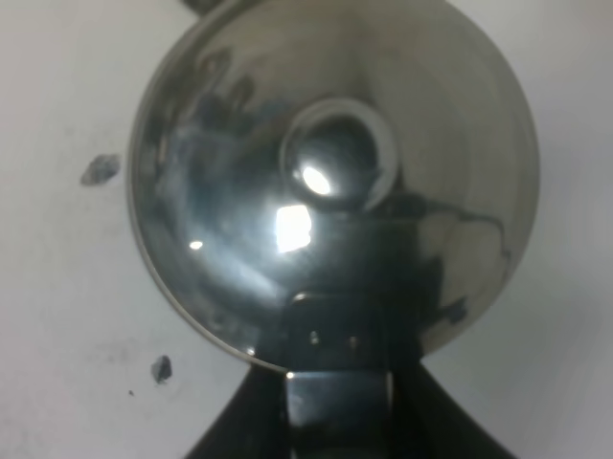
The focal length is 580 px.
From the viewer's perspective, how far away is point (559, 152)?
0.290 metres

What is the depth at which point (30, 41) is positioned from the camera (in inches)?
8.28

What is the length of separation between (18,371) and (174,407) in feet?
0.207

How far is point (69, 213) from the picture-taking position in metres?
0.224

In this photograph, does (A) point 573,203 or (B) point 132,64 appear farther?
(A) point 573,203

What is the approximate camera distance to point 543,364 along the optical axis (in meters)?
0.310

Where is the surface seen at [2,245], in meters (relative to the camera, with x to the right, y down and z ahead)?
(-0.114, 0.005, 0.218)

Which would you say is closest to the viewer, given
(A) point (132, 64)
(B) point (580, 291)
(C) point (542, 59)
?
(A) point (132, 64)

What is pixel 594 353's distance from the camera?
12.60 inches

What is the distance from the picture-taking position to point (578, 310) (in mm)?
311

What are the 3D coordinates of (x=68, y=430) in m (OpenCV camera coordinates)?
(-0.097, 0.081, 0.238)

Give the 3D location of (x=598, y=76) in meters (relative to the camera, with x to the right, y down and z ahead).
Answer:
(0.142, -0.076, 0.290)

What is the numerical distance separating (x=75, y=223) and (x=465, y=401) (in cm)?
20.4

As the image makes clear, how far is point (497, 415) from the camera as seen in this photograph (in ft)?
1.004

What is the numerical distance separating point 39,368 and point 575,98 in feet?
0.885

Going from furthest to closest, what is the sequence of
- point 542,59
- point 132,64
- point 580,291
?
point 580,291
point 542,59
point 132,64

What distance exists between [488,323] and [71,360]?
19.4 centimetres

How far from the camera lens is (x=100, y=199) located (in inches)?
8.91

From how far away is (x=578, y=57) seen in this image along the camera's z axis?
285 millimetres

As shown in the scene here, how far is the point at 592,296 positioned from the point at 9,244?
0.280m

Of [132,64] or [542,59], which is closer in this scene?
[132,64]

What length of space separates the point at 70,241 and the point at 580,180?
0.242 metres

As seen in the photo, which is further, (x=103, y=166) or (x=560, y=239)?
(x=560, y=239)
